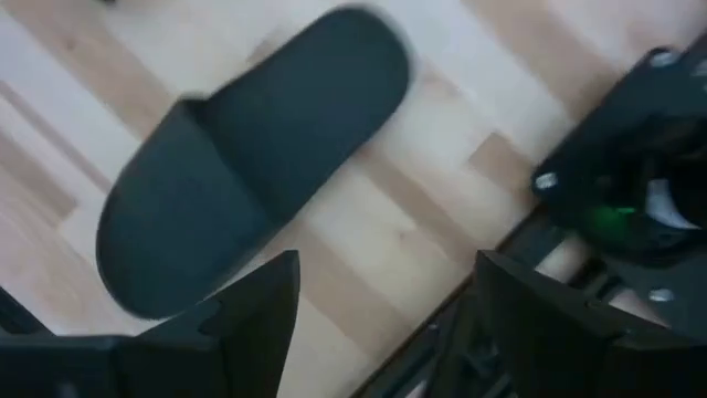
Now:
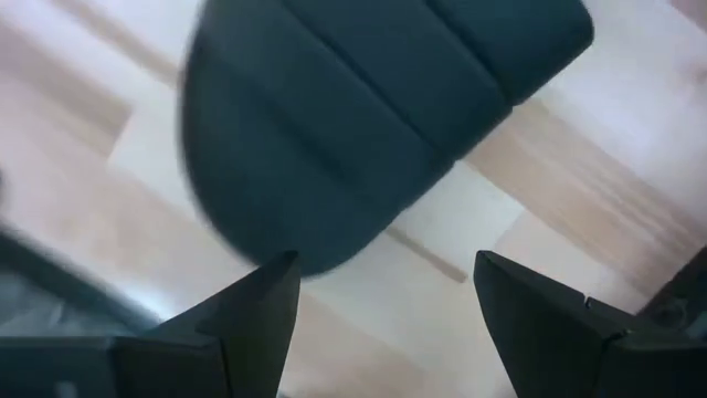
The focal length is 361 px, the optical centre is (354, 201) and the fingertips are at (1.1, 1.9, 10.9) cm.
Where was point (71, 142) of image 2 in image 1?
[33, 217]
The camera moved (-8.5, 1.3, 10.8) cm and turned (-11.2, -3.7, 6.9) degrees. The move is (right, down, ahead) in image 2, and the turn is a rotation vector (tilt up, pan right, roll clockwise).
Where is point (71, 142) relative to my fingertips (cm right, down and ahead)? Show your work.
In image 1: (33, 217)
Lens distortion: small
Corrected for the turn = (33, 217) rotated by (11.2, 3.7, -6.9) degrees = (72, 183)
Parallax in y = 183 - 142 = 41 px
Pixels from centre = 183 - 201 = -18 px
Depth = (focal length · move down - pixels from centre · move ahead) / parallax = (361 · 1.3 - (-18) · 10.8) / 41 = (469.3 - (-194.4)) / 41 = 663.7 / 41 = 16.2 cm
Right of the camera ≈ -12.9 cm
Down from the camera ≈ -2.7 cm
From the fingertips = (right, down, depth) - fingertips = (-12.9, -2.7, 16.2) - (1.1, 1.9, 10.9) = (-14.0, -4.6, 5.3) cm
Is that point where the fingertips would close? no
